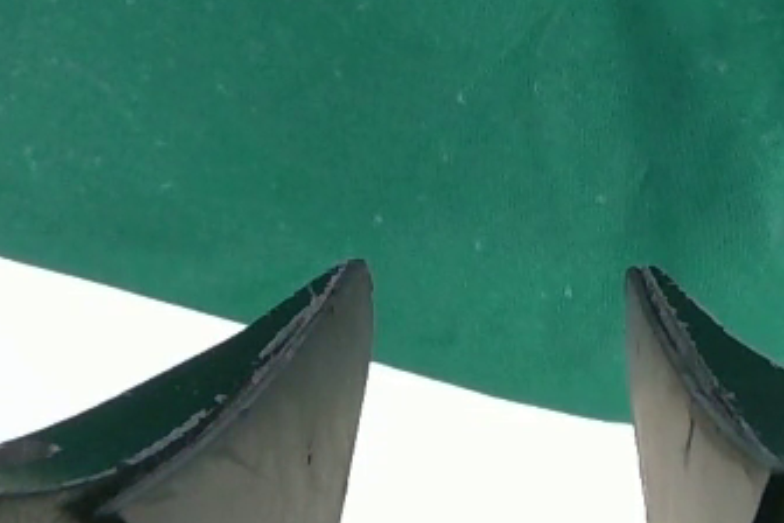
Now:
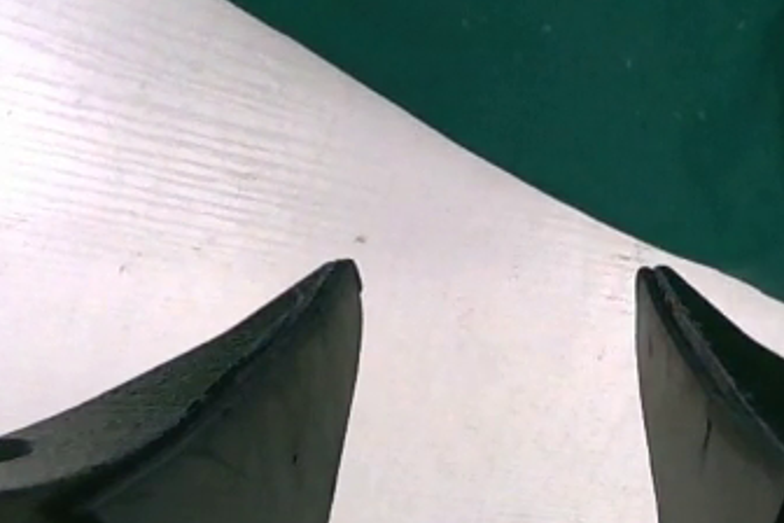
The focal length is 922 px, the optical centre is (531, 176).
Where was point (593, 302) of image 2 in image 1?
[491, 453]
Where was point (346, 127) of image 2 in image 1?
[170, 349]
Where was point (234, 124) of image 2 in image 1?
[41, 370]
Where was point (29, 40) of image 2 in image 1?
out of view
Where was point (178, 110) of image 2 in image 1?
out of view
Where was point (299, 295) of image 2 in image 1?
on the gripper
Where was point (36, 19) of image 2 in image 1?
out of view
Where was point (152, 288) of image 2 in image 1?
out of view
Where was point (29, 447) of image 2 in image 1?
on the gripper
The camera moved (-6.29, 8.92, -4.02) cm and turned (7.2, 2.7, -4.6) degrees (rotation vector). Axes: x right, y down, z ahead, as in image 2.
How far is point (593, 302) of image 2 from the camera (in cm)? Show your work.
Same point in image 1: (491, 453)
Lens distortion: small
With the camera's turn undone = (491, 453) rotated by (-7.2, -2.7, 4.6) degrees = (416, 580)
Shift in y = 580 - 302 = 278 px
Pixels from centre = 580 - 176 = 404 px
Depth = (focal length * move down - pixels from centre * move ahead) / shift = (922 * 8.92 - 404 * (-4.02)) / 278 = (8224.24 - (-1624.08)) / 278 = 9848.32 / 278 = 35.4 cm
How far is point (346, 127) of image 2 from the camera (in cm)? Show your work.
Same point in image 1: (170, 349)
Lens distortion: small
With the camera's turn undone = (170, 349) rotated by (-7.2, -2.7, 4.6) degrees = (89, 444)
Shift in y = 444 - 127 = 317 px
Pixels from centre = 444 - 176 = 268 px
Depth = (focal length * move down - pixels from centre * move ahead) / shift = (922 * 8.92 - 268 * (-4.02)) / 317 = (8224.24 - (-1077.36)) / 317 = 9301.6 / 317 = 29.3 cm
